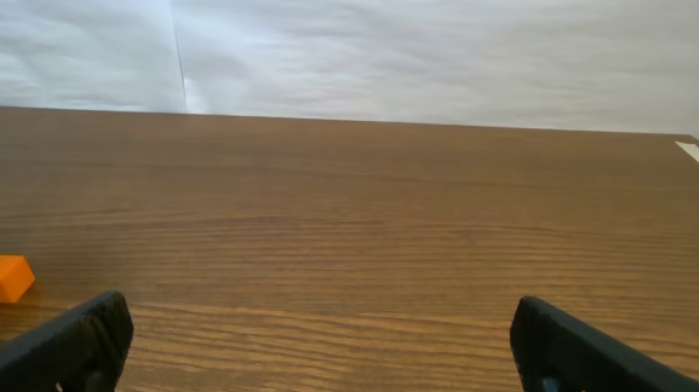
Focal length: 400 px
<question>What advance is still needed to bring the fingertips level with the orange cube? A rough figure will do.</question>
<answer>15cm</answer>
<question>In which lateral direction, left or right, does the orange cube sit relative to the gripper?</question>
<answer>left</answer>
